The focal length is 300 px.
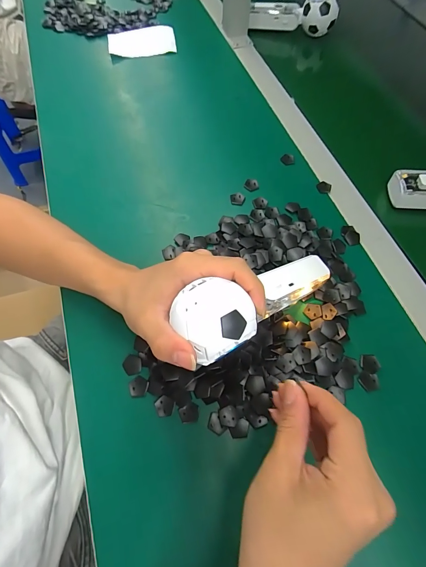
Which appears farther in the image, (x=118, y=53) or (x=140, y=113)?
(x=118, y=53)

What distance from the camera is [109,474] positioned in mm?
263

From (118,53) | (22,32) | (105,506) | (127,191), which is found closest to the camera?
(105,506)

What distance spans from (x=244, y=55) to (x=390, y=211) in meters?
0.384

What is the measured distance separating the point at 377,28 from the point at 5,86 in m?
1.351

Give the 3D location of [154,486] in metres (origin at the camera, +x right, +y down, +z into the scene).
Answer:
(-0.051, 0.175, 0.258)

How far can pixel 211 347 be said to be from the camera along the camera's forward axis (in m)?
0.198

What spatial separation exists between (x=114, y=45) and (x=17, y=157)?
101.3cm

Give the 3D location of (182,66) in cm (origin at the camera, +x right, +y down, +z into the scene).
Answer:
(-5.2, -37.6, 51.9)

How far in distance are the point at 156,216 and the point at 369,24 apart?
4.232 ft

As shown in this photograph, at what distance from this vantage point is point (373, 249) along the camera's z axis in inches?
15.06

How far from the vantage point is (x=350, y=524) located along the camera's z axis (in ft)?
0.499

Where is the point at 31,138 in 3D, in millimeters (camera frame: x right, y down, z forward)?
(-940, -748, 1553)

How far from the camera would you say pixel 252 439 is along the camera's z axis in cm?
27.0

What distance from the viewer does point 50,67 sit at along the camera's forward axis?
52.7cm

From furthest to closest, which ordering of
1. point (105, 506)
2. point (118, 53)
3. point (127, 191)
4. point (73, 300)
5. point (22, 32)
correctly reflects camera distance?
1. point (22, 32)
2. point (118, 53)
3. point (127, 191)
4. point (73, 300)
5. point (105, 506)

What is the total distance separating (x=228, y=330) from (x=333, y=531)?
0.118 m

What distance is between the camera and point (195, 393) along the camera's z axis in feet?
0.936

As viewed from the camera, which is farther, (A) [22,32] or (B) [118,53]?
(A) [22,32]

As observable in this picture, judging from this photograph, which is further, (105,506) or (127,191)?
(127,191)

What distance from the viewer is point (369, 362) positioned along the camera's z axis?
0.298 m

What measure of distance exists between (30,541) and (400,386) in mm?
355

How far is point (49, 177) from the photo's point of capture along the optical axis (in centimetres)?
42.4
